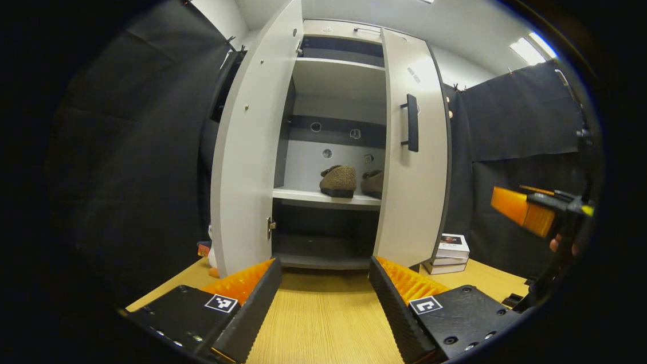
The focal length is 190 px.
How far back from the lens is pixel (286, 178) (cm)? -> ~69.2 centimeters
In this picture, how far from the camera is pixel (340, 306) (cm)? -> ~39.8 centimeters
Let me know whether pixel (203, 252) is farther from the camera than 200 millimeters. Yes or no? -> Yes
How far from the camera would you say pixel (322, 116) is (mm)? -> ~666 millimeters
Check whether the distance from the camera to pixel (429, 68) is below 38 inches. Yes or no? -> Yes
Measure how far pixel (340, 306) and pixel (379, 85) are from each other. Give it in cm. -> ~77.5 centimeters
